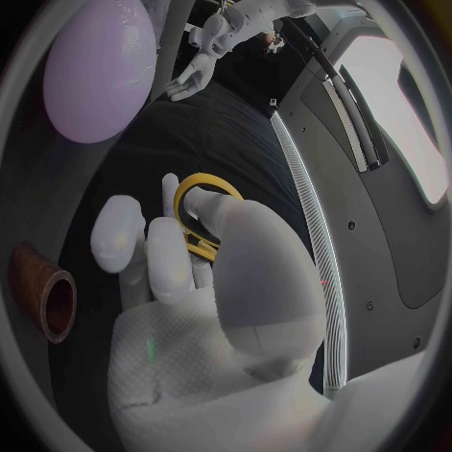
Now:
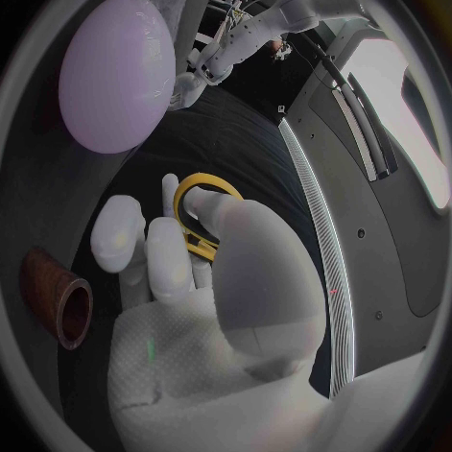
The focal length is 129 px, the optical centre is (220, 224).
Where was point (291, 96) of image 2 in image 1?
[283, 89]
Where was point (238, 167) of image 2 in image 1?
[228, 159]
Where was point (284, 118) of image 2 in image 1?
[276, 111]
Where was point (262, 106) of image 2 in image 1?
[254, 98]
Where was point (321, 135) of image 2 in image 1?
[312, 129]
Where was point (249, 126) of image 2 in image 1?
[241, 118]
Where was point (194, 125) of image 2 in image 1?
[184, 117]
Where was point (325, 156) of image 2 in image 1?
[317, 150]
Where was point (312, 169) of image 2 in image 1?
[303, 162]
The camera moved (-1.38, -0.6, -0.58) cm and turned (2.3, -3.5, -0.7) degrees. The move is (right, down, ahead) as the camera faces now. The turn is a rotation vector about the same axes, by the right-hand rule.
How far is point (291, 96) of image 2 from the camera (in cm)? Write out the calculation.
In image 1: (283, 89)
Lens distortion: too large to triangulate
Depth: about 196.5 cm
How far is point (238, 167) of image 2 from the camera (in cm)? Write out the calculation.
In image 1: (228, 159)
Lens distortion: too large to triangulate
Depth: about 106.9 cm
